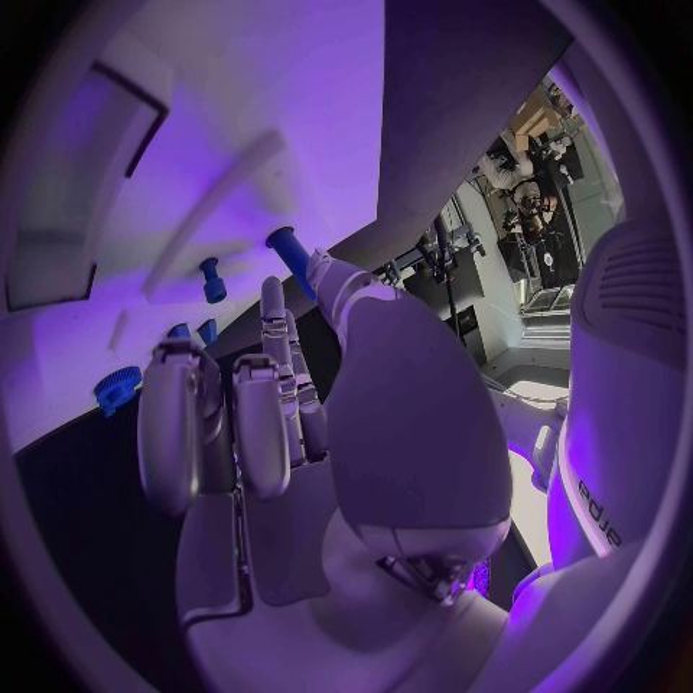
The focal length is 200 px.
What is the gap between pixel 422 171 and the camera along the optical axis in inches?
6.08

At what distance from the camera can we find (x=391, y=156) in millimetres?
120

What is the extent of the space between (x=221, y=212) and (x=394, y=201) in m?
0.195

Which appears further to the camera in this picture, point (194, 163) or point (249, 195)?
point (249, 195)

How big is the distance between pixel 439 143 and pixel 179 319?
9.91 inches

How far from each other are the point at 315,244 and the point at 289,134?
0.115 m

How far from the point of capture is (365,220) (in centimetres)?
19.5

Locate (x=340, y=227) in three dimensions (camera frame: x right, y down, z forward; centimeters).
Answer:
(-0.1, -9.4, 17.7)

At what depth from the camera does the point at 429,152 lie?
128 millimetres

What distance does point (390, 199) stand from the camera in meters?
0.191

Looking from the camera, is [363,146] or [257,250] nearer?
[363,146]

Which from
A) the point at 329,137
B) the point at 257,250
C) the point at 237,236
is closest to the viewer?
the point at 329,137

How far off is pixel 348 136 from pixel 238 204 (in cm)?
6.3

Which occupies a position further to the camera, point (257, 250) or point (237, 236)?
point (257, 250)

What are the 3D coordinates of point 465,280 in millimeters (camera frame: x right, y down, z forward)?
(902, -380, 1208)

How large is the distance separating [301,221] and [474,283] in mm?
1489

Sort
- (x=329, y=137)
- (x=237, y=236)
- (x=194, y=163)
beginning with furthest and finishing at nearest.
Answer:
1. (x=237, y=236)
2. (x=329, y=137)
3. (x=194, y=163)

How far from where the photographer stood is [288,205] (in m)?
0.100

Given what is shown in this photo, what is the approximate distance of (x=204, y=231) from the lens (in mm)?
75

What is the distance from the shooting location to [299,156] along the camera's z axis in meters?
0.075

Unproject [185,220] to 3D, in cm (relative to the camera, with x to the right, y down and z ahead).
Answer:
(-7.2, -4.7, 6.6)

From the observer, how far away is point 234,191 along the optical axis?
2.67 inches

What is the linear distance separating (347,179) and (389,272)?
1.166 metres
